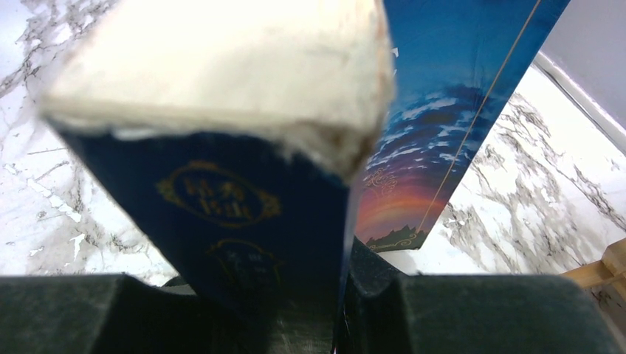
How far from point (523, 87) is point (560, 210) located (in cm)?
18.6

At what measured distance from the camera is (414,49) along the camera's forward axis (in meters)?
0.099

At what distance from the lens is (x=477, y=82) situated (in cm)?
11.5

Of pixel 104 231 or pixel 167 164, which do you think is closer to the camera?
pixel 167 164

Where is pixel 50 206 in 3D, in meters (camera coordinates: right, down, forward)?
(-0.202, 0.021, 0.242)

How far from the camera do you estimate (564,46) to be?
0.439m

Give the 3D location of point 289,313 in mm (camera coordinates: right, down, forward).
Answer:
(-6, 29, 69)

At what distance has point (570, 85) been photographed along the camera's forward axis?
0.422 meters

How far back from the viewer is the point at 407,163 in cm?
15.1

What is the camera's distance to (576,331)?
31mm

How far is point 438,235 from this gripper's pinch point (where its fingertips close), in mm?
160

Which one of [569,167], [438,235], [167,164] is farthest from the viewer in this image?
[569,167]

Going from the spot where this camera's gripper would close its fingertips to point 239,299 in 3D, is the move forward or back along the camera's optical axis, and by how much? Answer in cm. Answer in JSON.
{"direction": "back", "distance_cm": 8.4}

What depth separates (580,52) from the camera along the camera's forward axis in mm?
420

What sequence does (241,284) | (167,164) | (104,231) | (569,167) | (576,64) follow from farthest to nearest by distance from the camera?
(576,64), (569,167), (104,231), (241,284), (167,164)

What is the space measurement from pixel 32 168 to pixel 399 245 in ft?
0.989

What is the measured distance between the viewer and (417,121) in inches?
5.01

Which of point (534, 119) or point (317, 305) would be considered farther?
point (534, 119)

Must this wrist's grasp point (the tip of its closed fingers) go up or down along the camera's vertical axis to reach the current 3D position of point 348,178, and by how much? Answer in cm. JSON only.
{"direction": "up", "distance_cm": 1.8}

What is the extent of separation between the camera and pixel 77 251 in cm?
22.5

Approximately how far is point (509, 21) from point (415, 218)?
130 mm

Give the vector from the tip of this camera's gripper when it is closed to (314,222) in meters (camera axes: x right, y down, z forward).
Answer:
(0.007, -0.012, -0.103)

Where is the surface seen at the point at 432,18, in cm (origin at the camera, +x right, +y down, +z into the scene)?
(3.4, -4.7, 9.2)

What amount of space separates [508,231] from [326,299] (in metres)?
0.265

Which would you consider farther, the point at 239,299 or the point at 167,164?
the point at 239,299

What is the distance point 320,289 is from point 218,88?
0.136ft
